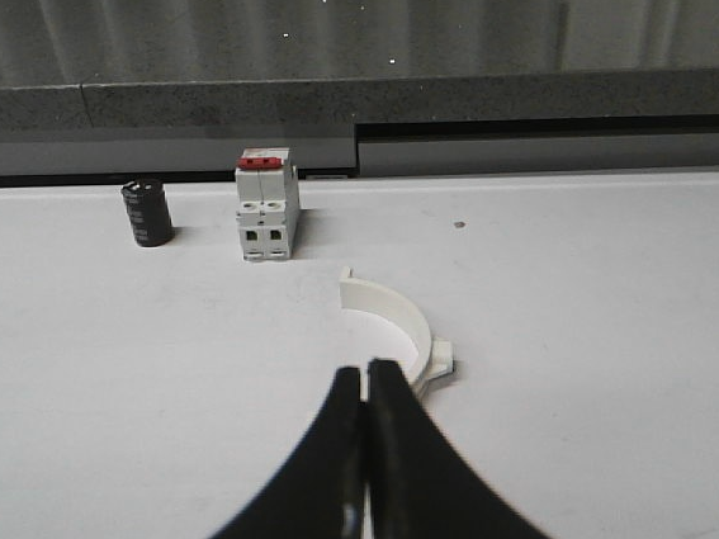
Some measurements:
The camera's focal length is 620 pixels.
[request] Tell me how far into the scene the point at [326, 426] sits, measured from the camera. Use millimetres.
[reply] About 91 mm.
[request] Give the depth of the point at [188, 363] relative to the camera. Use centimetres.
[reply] Its depth is about 37.4 cm.
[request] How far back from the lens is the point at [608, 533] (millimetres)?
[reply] 270 mm.
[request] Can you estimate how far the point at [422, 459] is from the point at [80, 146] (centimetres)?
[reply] ~57.1 cm
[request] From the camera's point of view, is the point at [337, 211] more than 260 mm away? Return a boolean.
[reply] True
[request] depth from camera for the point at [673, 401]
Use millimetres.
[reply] About 328 mm.
